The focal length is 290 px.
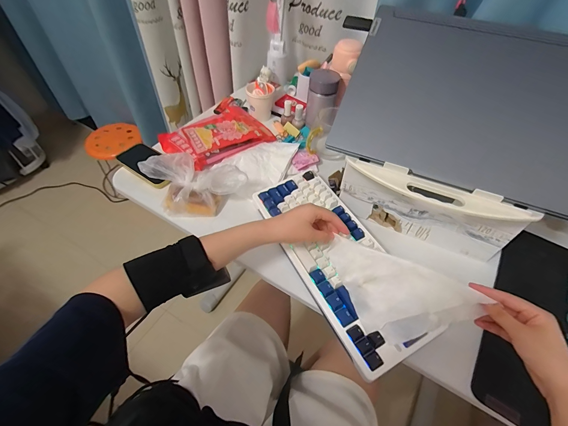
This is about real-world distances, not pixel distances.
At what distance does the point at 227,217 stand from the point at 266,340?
27.9 centimetres

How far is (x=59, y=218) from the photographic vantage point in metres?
1.46

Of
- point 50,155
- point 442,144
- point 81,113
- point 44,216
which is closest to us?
point 442,144

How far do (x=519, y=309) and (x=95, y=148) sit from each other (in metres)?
1.68

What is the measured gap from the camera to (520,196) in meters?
0.40

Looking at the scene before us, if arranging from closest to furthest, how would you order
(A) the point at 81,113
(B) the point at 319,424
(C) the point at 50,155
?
(B) the point at 319,424 → (A) the point at 81,113 → (C) the point at 50,155

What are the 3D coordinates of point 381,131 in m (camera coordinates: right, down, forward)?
(0.154, -0.129, 0.454)

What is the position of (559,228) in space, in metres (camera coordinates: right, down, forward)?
(0.537, 0.030, 0.559)

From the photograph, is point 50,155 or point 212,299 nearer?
point 212,299

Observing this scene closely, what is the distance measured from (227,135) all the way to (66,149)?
5.797 feet

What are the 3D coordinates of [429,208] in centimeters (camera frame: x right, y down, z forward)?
(24.2, -0.8, 47.9)

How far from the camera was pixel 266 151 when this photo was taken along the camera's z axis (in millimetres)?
666

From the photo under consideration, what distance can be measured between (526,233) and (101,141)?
1.69 metres

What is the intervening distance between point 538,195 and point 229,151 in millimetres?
548

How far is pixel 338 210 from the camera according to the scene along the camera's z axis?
519 mm

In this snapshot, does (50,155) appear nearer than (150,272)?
No

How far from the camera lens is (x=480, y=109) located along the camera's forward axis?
16.51 inches

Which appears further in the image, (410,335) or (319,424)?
(319,424)

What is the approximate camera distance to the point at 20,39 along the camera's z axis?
1352 millimetres

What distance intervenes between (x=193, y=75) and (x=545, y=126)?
962mm

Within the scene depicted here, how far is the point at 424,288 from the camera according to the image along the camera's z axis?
1.298ft

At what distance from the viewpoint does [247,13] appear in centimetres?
73.3

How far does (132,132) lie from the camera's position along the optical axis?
1.54 meters
